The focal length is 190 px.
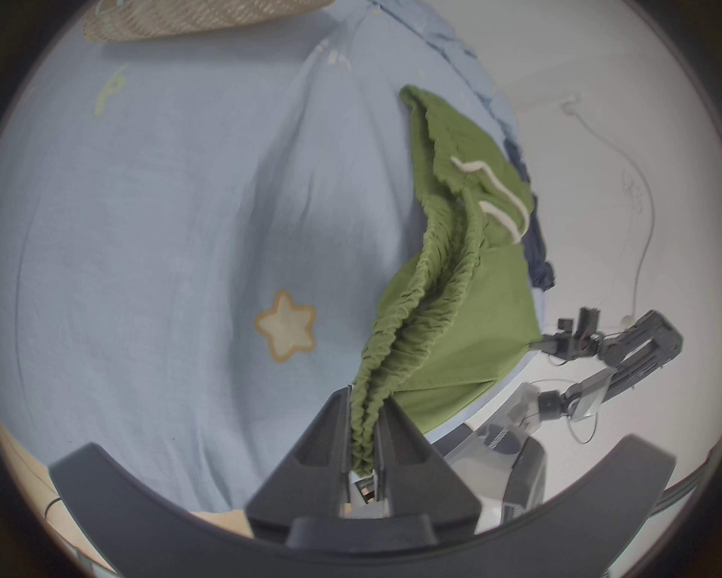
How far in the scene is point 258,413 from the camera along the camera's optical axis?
0.088 m

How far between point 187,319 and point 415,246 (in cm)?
16.9

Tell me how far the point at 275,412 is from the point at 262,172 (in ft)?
0.444

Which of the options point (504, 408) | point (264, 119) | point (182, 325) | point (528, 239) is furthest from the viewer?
point (528, 239)

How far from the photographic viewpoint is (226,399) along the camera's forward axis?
0.260ft

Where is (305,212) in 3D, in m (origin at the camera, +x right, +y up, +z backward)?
(-0.033, 0.046, -0.111)

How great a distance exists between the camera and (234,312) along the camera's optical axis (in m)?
0.086

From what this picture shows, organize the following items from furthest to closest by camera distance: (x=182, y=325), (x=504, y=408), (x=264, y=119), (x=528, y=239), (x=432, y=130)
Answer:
1. (x=528, y=239)
2. (x=504, y=408)
3. (x=432, y=130)
4. (x=264, y=119)
5. (x=182, y=325)

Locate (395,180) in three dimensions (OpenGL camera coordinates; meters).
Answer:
(0.030, 0.095, -0.156)

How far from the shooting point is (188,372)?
70 millimetres

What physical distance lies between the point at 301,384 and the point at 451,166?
0.714ft

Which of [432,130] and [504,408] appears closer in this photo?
[432,130]

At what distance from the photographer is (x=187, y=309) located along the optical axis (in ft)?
0.239

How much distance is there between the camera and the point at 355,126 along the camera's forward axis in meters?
0.133

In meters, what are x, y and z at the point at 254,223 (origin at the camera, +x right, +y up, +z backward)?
(-0.056, 0.035, -0.092)

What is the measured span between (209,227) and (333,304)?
0.266 feet

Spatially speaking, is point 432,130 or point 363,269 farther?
point 432,130

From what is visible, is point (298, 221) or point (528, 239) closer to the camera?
point (298, 221)

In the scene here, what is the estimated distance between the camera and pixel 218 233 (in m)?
0.082

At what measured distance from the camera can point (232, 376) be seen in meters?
0.082

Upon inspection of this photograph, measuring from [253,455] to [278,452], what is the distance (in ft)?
0.051

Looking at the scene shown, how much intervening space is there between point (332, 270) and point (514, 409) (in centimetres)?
50.6

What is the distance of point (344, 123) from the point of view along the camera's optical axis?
5.00 inches
